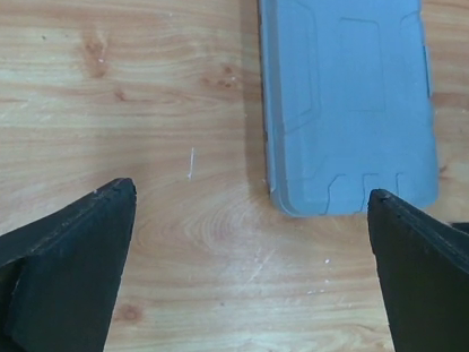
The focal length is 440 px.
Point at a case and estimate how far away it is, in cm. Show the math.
Position in the image: (349, 74)
Opposite edges: (261, 74), (429, 65)
Span in pixels = √((429 - 261)² + (74 - 65)²) = 168 px
Physical span ≈ 12.3 cm
Distance from the camera = focal length × physical span / span in pixels = 440 × 12.3 / 168 = 32.2 cm
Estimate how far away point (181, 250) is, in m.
0.294
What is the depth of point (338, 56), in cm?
29.5
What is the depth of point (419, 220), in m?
0.112
